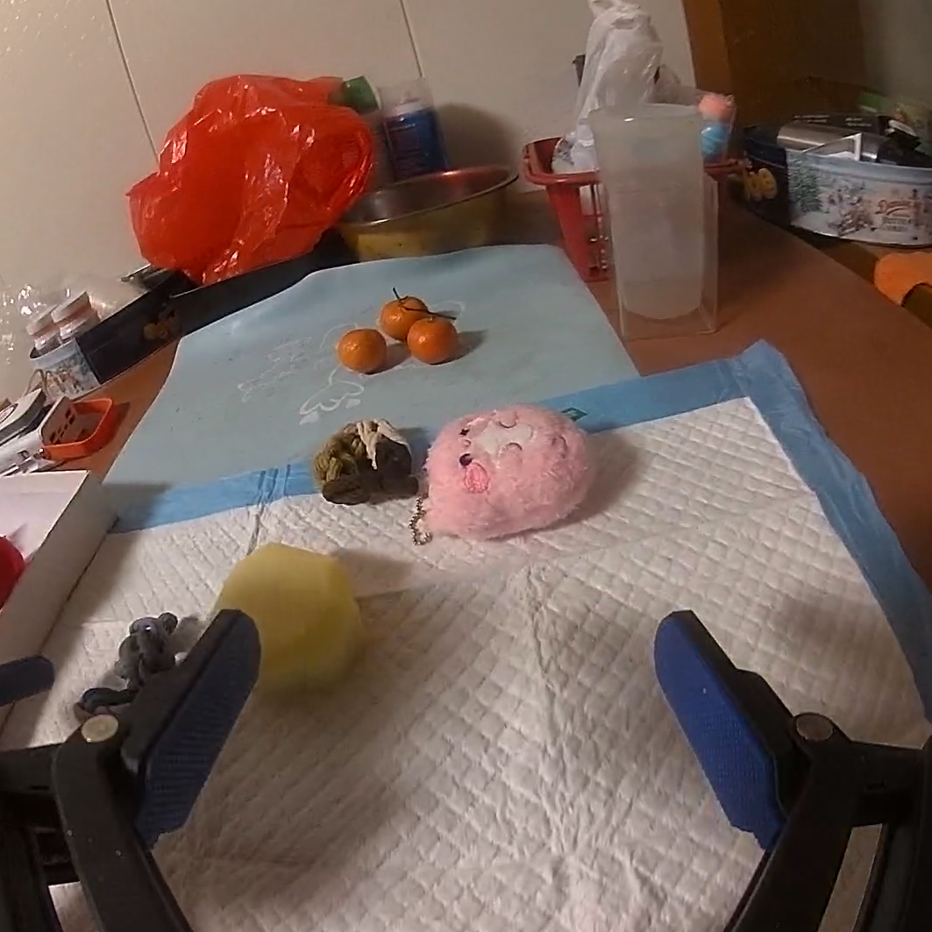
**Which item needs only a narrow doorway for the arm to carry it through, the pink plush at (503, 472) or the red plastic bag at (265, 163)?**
The pink plush.

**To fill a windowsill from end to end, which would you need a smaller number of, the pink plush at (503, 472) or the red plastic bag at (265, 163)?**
The red plastic bag.

